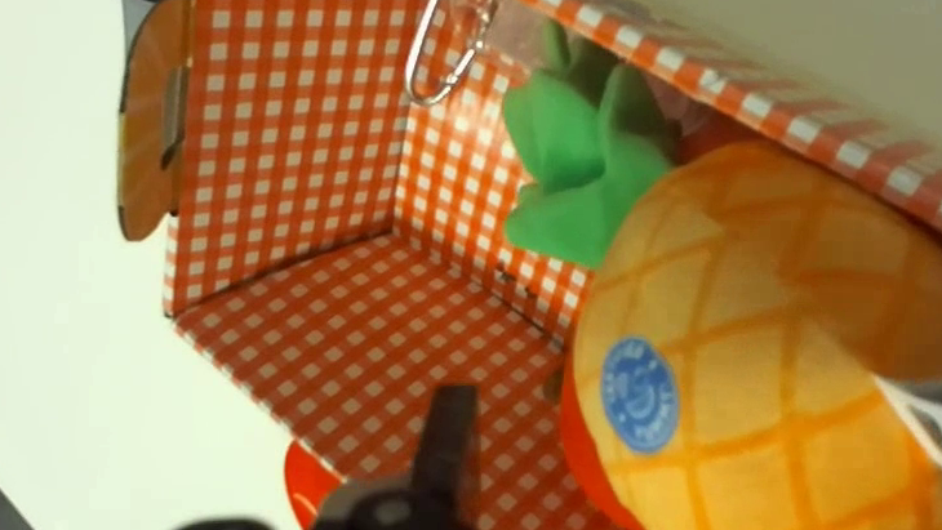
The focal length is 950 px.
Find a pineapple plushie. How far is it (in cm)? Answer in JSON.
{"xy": [787, 383], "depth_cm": 15.8}
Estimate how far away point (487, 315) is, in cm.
35.7
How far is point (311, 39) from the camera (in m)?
0.305
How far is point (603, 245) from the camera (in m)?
0.233
